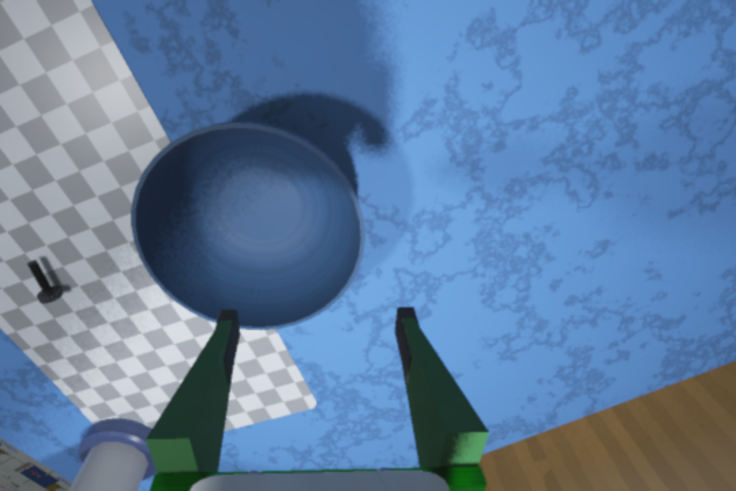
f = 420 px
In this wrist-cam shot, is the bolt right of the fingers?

No

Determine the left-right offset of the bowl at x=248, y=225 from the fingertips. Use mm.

Left: 56 mm

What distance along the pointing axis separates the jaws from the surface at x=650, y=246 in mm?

162 mm

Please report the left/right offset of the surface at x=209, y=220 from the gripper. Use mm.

Left: 87 mm

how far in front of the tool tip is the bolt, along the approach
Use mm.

163 mm

